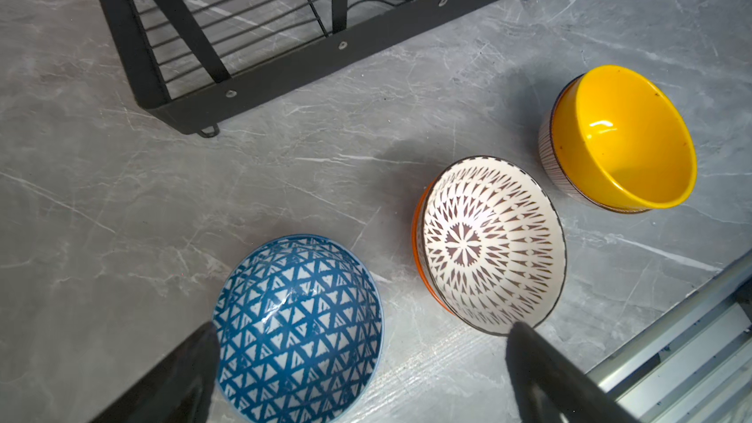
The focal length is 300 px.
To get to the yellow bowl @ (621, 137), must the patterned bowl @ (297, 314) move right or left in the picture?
right

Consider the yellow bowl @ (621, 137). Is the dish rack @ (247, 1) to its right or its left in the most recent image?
left

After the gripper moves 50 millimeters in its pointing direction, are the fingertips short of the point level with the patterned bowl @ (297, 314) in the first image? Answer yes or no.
yes

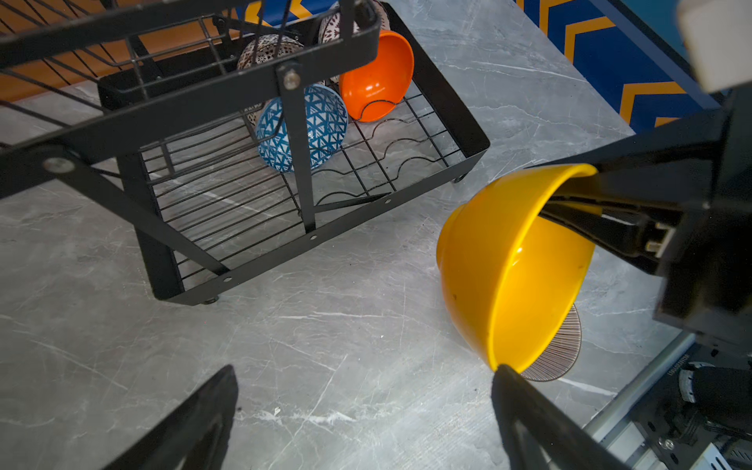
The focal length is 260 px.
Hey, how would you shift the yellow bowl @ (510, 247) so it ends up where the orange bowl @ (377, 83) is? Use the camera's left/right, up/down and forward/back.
left: 47 millimeters, up: 213 millimeters, forward: 286 millimeters

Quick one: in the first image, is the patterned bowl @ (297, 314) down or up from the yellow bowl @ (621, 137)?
down

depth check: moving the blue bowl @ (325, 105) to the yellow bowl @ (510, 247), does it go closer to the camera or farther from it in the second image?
closer

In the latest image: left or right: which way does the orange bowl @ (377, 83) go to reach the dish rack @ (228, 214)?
left

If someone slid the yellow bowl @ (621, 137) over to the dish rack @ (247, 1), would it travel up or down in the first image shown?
up

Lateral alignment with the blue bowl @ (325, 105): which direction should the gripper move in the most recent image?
left

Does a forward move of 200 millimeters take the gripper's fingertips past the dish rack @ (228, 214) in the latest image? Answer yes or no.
no

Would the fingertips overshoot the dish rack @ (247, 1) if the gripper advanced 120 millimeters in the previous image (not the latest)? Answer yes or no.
no

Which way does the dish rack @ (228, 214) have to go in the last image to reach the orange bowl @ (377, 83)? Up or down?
up

